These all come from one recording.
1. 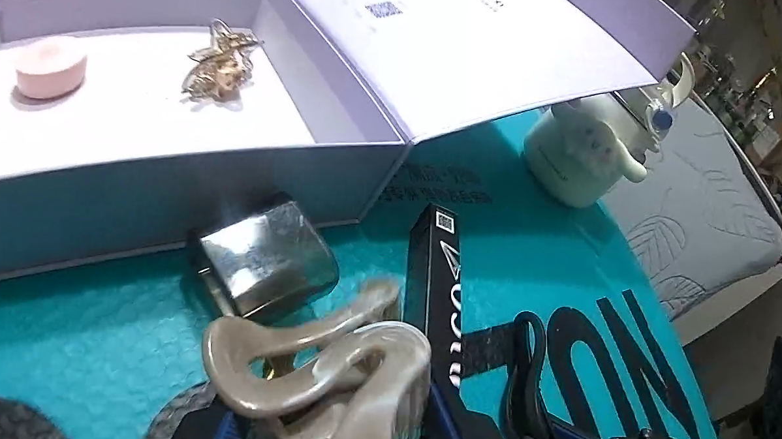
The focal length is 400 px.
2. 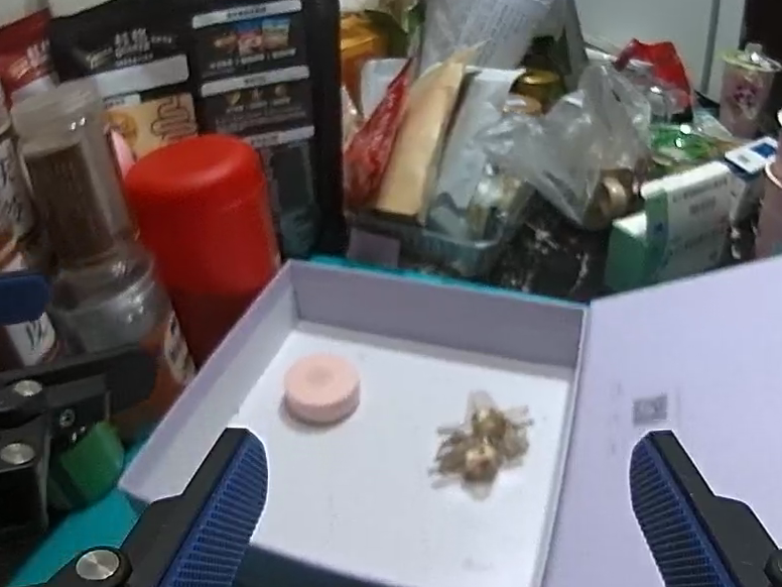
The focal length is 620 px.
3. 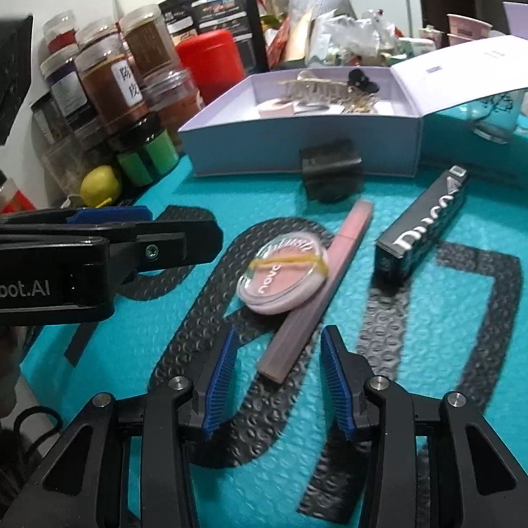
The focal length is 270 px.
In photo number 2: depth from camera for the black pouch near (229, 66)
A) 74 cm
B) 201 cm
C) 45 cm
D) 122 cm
C) 45 cm

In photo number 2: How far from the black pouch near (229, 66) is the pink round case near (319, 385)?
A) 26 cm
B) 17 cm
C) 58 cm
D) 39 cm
A) 26 cm

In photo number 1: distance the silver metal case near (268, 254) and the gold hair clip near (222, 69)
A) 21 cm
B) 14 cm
B) 14 cm

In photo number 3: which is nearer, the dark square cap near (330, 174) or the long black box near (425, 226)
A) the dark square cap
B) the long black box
B) the long black box

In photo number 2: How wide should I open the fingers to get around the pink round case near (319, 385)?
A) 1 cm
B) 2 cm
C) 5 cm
C) 5 cm

